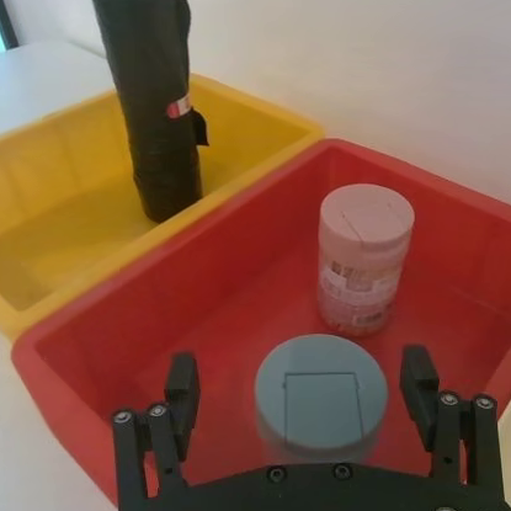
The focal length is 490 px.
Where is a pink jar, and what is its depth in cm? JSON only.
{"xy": [367, 221], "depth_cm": 24.6}
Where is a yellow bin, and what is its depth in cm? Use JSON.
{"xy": [25, 218], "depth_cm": 36.4}
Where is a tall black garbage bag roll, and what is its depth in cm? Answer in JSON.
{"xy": [142, 14], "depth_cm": 26.4}
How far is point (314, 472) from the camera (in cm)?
11.6
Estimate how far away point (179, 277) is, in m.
0.264
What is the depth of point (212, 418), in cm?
25.6
